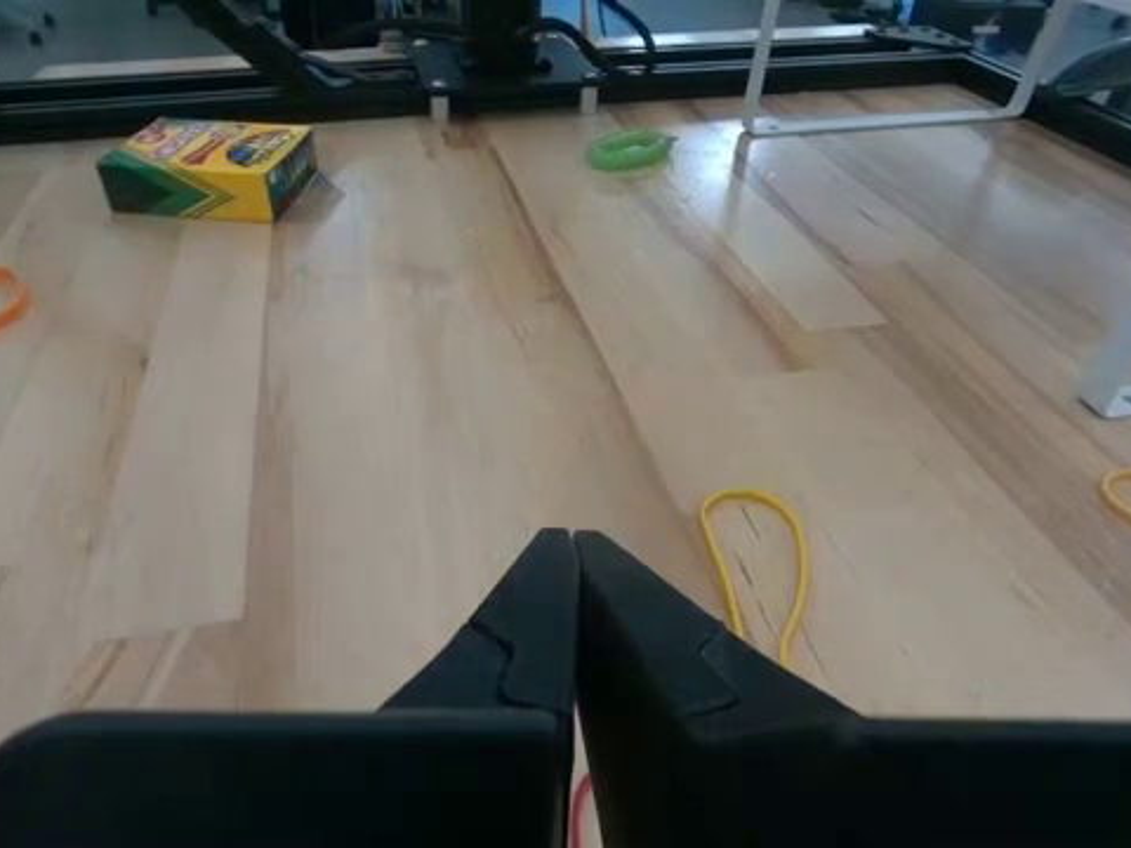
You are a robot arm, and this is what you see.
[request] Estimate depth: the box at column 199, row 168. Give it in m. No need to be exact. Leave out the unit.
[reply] 0.40
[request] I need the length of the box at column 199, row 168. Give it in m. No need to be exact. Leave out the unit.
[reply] 0.11
